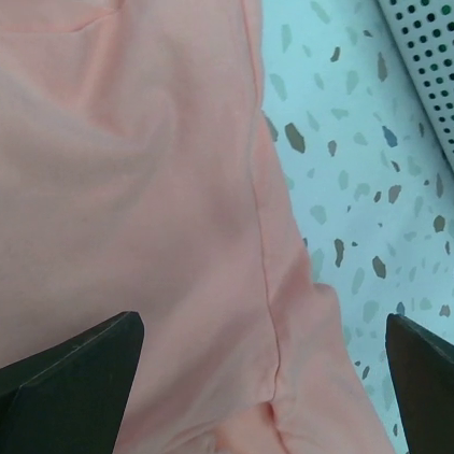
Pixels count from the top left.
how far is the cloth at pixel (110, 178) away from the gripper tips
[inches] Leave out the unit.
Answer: 3.8
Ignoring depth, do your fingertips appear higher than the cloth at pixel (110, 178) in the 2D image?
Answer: no
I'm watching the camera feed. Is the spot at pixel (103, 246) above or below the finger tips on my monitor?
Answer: above
